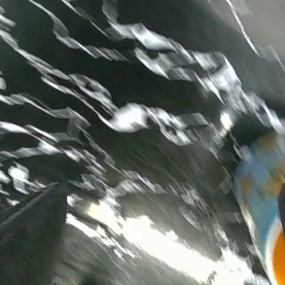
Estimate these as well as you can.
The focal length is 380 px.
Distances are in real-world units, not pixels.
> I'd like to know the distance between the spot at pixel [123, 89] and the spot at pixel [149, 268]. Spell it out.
Fifteen centimetres
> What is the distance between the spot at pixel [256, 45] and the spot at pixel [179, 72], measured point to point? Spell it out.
Six centimetres
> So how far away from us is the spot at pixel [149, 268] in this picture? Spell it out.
Thirty-three centimetres
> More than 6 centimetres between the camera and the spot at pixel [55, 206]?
Yes
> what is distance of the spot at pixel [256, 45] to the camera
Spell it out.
Twenty-eight centimetres
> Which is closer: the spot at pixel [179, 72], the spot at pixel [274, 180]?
The spot at pixel [274, 180]
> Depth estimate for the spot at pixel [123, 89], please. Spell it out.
Thirty centimetres
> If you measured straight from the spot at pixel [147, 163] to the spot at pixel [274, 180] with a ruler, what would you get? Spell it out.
Eleven centimetres
